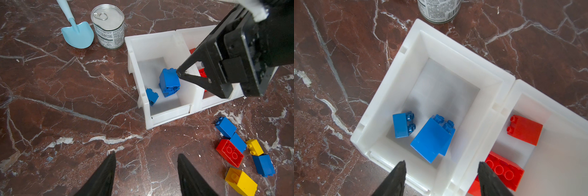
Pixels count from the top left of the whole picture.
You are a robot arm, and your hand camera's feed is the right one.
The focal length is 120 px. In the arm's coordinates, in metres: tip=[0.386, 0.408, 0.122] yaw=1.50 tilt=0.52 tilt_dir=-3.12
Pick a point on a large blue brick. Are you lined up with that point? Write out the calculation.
Large blue brick: pixel (432, 138)
Where the gripper would land: (441, 147)
Gap right in the picture: about -0.010 m
Gap up in the picture: about 0.009 m
Picture right, in the arm's axes = (cos(yaw), sin(yaw)) = (cos(1.50), sin(1.50)) = (0.071, 0.997)
Picture up, in the arm's axes = (-sin(yaw), cos(yaw)) = (-0.997, 0.071)
Move = gap right * picture right + gap up * picture up = -0.010 * (0.071, 0.997) + 0.009 * (-0.997, 0.071) = (-0.010, -0.009) m
Goal = tip + move = (0.386, 0.408) + (-0.010, -0.009) = (0.376, 0.399) m
Distance to move = sqrt((-0.010)^2 + (-0.009)^2) = 0.013 m
Lined up (within 0.02 m)? 0.013 < 0.02, so yes
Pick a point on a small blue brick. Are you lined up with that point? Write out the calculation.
Small blue brick: pixel (401, 125)
Where the gripper would land: (441, 147)
Gap right in the picture: about -0.057 m
Gap up in the picture: about 0.018 m
Picture right, in the arm's axes = (cos(yaw), sin(yaw)) = (cos(1.50), sin(1.50)) = (0.071, 0.997)
Picture up, in the arm's axes = (-sin(yaw), cos(yaw)) = (-0.997, 0.071)
Move = gap right * picture right + gap up * picture up = -0.057 * (0.071, 0.997) + 0.018 * (-0.997, 0.071) = (-0.022, -0.056) m
Goal = tip + move = (0.386, 0.408) + (-0.022, -0.056) = (0.364, 0.352) m
Distance to move = sqrt((-0.022)^2 + (-0.056)^2) = 0.060 m
Lined up (within 0.02 m)? 0.060 >= 0.02, so no
